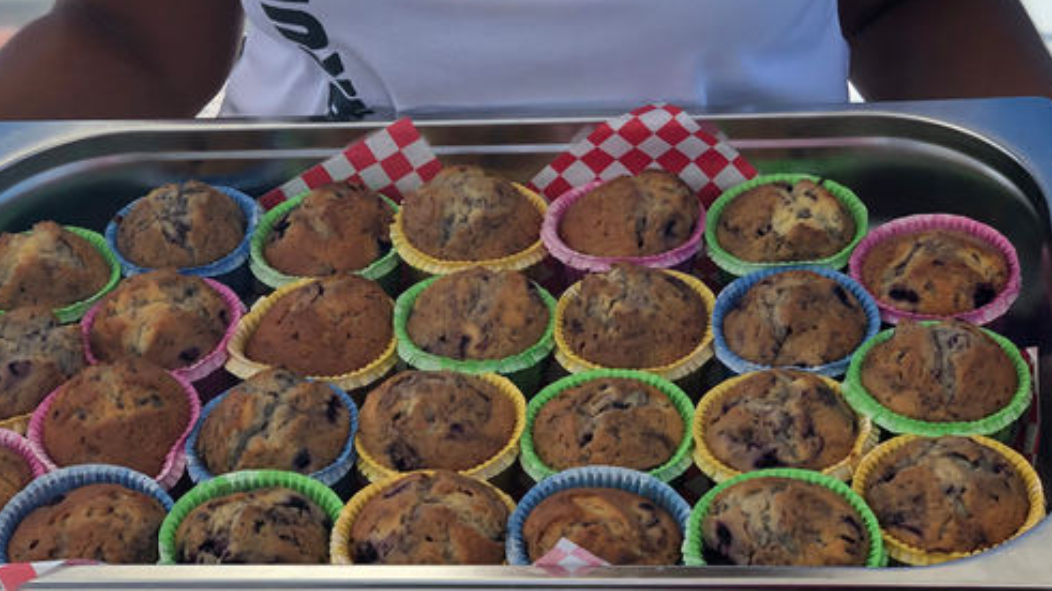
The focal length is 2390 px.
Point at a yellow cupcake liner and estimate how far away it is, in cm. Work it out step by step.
Location: (367, 495)
Opposite edges: (331, 532), (500, 489)
Span in the image = √((500 − 331)² + (532 − 489)²) = 174 px
Physical span ≈ 7.0 cm
Distance = focal length × physical span ÷ span in the image = 2390 × 7.0 ÷ 174 = 96.1 cm
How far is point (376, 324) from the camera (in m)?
1.083
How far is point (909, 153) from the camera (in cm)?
112.9
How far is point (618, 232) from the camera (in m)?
1.111
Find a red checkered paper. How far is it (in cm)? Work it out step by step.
Location: (648, 153)
Opposite edges: (536, 174), (757, 170)
Span in the image = √((757 − 536)² + (174 − 170)²) = 221 px
Physical span ≈ 10.4 cm
Distance = focal length × physical span ÷ span in the image = 2390 × 10.4 ÷ 221 = 112.5 cm
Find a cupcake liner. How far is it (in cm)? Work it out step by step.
Location: (791, 474)
Opposite edges: (690, 514), (870, 510)
Span in the image = √((870 − 690)² + (514 − 510)²) = 180 px
Physical span ≈ 7.1 cm
Distance = focal length × physical span ÷ span in the image = 2390 × 7.1 ÷ 180 = 94.3 cm
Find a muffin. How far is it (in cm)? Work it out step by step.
Location: (948, 495)
Opposite edges: (866, 489), (1029, 502)
Span in the image = √((1029 − 866)² + (502 − 489)²) = 164 px
Physical span ≈ 6.5 cm
Distance = focal length × physical span ÷ span in the image = 2390 × 6.5 ÷ 164 = 94.7 cm
